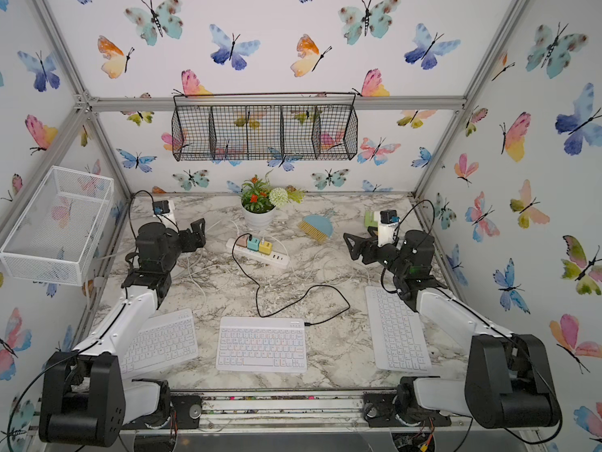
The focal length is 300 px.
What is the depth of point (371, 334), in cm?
87.7
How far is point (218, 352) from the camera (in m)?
0.844
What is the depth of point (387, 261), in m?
0.749
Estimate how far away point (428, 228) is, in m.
1.189
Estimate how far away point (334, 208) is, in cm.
119.2
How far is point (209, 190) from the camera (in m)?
1.257
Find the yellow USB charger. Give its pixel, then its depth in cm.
(266, 248), 99.3 cm
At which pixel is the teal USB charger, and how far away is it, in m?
(253, 244), 1.002 m
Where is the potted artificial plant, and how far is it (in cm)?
(259, 202), 100.6 cm
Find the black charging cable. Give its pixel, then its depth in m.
(347, 302), 0.941 m
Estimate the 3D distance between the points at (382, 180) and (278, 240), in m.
0.504
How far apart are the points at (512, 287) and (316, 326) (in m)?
0.528
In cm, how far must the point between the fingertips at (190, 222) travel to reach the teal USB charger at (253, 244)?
24.2
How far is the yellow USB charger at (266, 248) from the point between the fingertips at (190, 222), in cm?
27.1
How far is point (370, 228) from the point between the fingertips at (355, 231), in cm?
4.6
